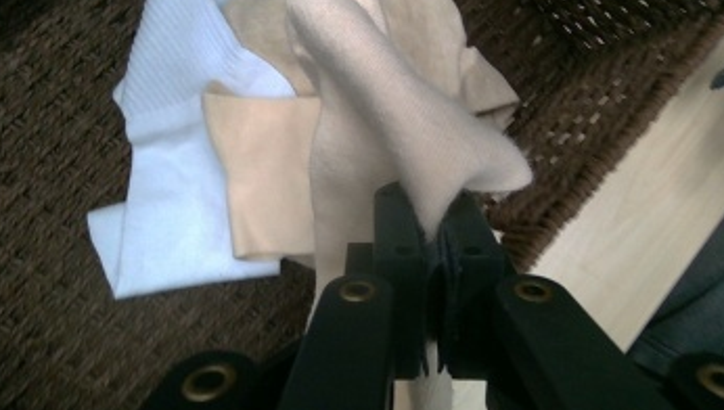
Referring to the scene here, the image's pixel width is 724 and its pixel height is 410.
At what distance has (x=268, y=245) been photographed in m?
0.230

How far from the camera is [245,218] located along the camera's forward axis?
9.02 inches

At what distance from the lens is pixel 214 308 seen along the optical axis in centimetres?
25.4

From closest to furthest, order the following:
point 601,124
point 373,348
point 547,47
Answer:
point 373,348 → point 601,124 → point 547,47

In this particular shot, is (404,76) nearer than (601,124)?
Yes

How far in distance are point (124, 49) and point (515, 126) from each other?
9.17 inches

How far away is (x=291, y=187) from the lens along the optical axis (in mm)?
230

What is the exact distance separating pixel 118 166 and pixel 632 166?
13.24 inches

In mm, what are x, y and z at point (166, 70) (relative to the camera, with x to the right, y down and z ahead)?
(-97, -67, 225)

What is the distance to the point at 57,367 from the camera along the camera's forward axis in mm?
238

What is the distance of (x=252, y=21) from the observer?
9.03 inches

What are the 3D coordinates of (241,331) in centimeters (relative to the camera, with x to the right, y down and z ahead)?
(-6.7, 7.1, 25.8)

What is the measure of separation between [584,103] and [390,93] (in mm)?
180

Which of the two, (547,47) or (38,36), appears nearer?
(38,36)

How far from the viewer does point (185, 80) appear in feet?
0.755

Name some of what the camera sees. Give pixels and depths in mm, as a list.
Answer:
- beige sock [404, 139]: 100 mm
- white sock [170, 191]: 240 mm

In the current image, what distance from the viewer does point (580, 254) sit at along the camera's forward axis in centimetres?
31.2

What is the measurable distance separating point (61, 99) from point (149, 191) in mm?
67
